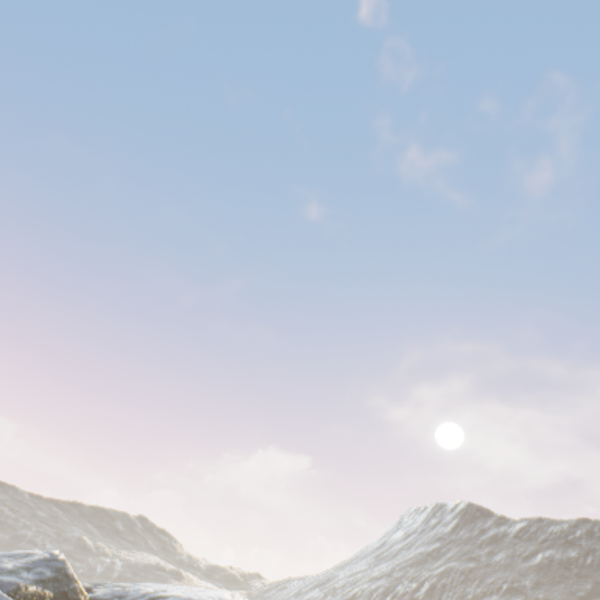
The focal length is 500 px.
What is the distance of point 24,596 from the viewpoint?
23.0 meters

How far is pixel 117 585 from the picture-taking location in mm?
31785

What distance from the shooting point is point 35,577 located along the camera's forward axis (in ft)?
79.6

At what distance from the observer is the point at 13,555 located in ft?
87.1
